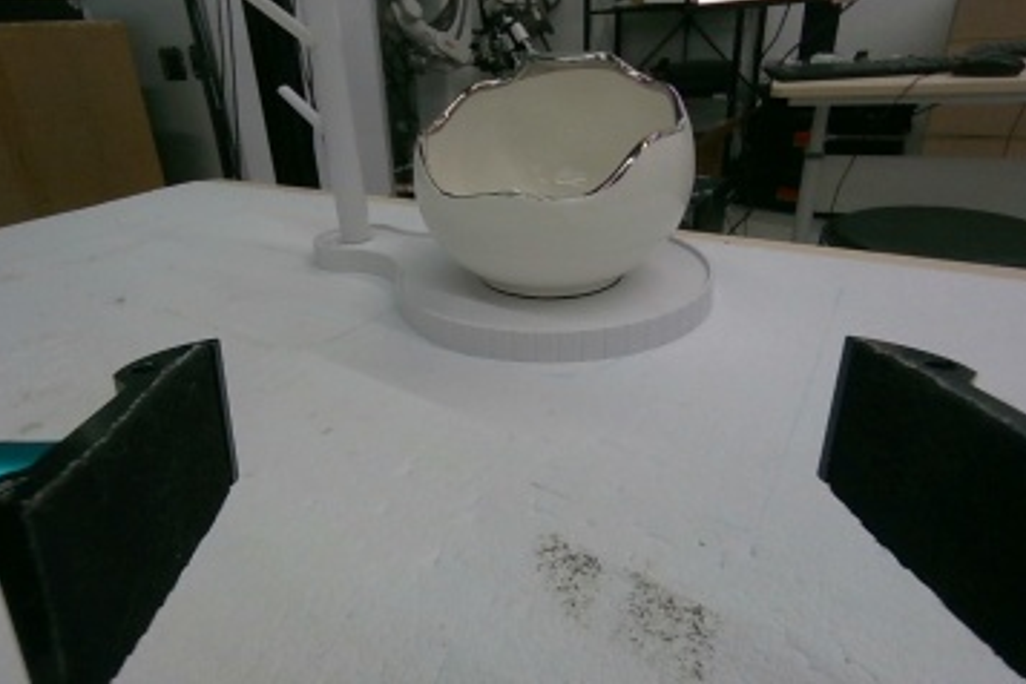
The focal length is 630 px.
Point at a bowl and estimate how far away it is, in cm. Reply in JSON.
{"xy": [556, 168], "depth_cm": 35.1}
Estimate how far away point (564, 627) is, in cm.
15.3
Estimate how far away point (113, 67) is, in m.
1.721
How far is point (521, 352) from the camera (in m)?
0.274
